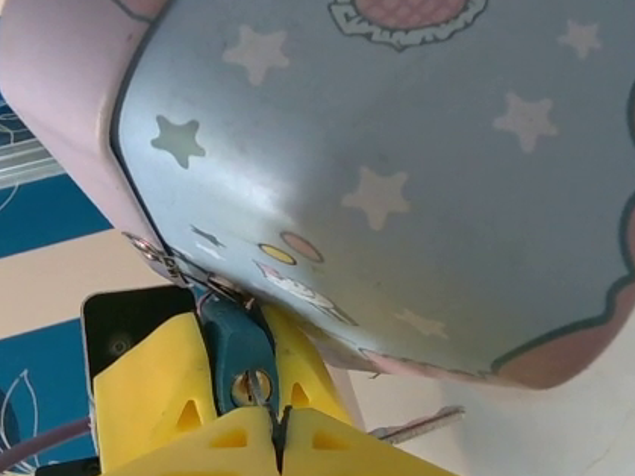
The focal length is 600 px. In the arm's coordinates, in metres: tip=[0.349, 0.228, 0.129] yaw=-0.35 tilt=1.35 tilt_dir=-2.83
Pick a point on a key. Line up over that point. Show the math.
Key: at (235, 349)
Spot straight below the gripper: right of the picture
Gap right in the picture ≈ -0.021 m
Gap up in the picture ≈ -0.012 m
Picture right, in the arm's axes = (cos(yaw), sin(yaw)) = (cos(-0.35), sin(-0.35)) = (0.939, -0.343)
Picture up, in the arm's axes = (-sin(yaw), cos(yaw)) = (0.343, 0.939)
Move = gap right * picture right + gap up * picture up = -0.021 * (0.939, -0.343) + (-0.012) * (0.343, 0.939) = (-0.024, -0.004) m
New position = tip + move = (0.349, 0.228) + (-0.024, -0.004) = (0.325, 0.224) m
Distance to move = sqrt((-0.024)^2 + (-0.004)^2) = 0.024 m
Already lined up (within 0.02 m)? 0.024 >= 0.02, so no
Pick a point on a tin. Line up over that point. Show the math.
Tin: at (400, 138)
Spot straight below the gripper: right of the picture
Gap right in the picture ≈ -0.026 m
Gap up in the picture ≈ 0.041 m
Picture right, in the arm's axes = (cos(yaw), sin(yaw)) = (cos(-0.35), sin(-0.35)) = (0.939, -0.343)
Picture up, in the arm's axes = (-sin(yaw), cos(yaw)) = (0.343, 0.939)
Move = gap right * picture right + gap up * picture up = -0.026 * (0.939, -0.343) + 0.041 * (0.343, 0.939) = (-0.010, 0.047) m
New position = tip + move = (0.349, 0.228) + (-0.010, 0.047) = (0.339, 0.275) m
Distance to move = sqrt((-0.010)^2 + 0.047^2) = 0.048 m
Already lined up (within 0.02 m)? 0.048 >= 0.02, so no
